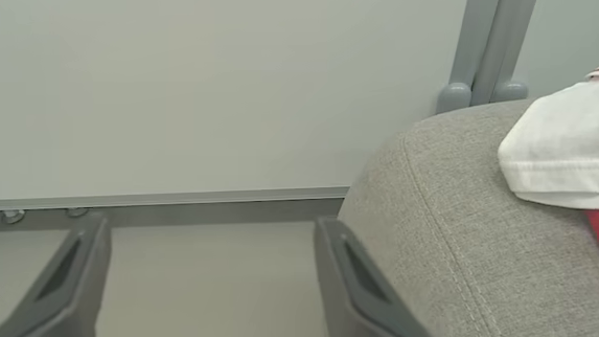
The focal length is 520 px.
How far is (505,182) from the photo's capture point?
1.107ft

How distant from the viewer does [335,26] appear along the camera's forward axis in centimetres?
63.7

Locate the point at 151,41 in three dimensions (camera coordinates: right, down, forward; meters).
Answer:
(-0.180, -0.156, 0.610)

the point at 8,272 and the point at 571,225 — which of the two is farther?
the point at 8,272

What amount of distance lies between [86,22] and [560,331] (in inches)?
21.89

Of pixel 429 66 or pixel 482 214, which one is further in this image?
pixel 429 66

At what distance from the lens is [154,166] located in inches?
27.99

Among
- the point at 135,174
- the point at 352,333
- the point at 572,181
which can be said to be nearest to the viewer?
the point at 352,333

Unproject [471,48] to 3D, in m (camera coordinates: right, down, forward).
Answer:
(0.205, -0.145, 0.681)

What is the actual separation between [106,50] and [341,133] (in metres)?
0.329

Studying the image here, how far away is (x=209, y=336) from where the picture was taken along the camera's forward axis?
629 millimetres

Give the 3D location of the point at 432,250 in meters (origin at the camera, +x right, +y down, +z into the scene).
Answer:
(0.076, 0.049, 0.321)

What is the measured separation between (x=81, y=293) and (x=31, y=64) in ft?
2.036

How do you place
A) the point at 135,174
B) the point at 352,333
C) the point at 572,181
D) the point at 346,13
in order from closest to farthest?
the point at 352,333
the point at 572,181
the point at 346,13
the point at 135,174

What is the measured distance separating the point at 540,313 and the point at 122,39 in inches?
20.59

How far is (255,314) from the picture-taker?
0.663 metres

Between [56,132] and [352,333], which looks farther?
[56,132]

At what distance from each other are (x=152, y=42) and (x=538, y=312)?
19.91 inches

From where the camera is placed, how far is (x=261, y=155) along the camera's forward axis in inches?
28.56

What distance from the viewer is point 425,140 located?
1.323ft

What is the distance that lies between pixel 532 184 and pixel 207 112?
44.9cm

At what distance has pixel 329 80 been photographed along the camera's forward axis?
67.5cm

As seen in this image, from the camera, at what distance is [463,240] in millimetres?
314
